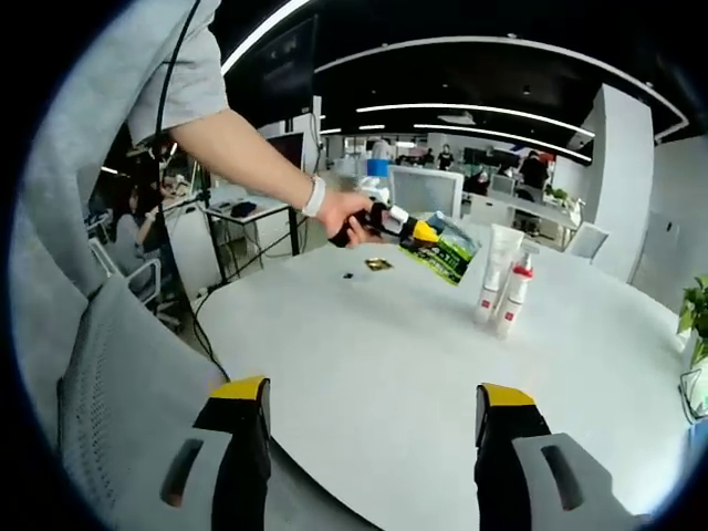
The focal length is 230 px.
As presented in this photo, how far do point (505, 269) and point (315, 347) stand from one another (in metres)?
0.34

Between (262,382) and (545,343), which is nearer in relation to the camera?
(262,382)

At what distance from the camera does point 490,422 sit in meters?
0.07

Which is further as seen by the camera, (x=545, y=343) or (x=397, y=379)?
(x=545, y=343)

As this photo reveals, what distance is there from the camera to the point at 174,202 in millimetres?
986

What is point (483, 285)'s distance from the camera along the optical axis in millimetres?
375

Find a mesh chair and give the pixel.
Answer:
(121, 398)

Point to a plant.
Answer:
(694, 315)

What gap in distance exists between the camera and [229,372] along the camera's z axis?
0.941ft

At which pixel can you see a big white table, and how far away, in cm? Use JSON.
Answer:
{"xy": [376, 353], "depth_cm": 34.7}

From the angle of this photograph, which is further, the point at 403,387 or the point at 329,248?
the point at 329,248

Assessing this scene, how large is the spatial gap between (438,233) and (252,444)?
0.41 metres

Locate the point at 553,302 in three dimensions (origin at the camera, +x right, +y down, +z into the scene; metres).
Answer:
(0.481, 0.065, 0.468)

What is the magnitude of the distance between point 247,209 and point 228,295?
0.30 metres

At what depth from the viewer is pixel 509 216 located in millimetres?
2212

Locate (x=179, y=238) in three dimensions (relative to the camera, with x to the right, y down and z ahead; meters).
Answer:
(-1.405, -0.292, 1.300)

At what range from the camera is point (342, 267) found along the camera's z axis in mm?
598

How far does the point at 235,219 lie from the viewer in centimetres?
59.4

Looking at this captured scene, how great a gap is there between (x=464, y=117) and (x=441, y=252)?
18.430 ft

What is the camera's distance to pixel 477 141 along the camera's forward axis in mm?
4306
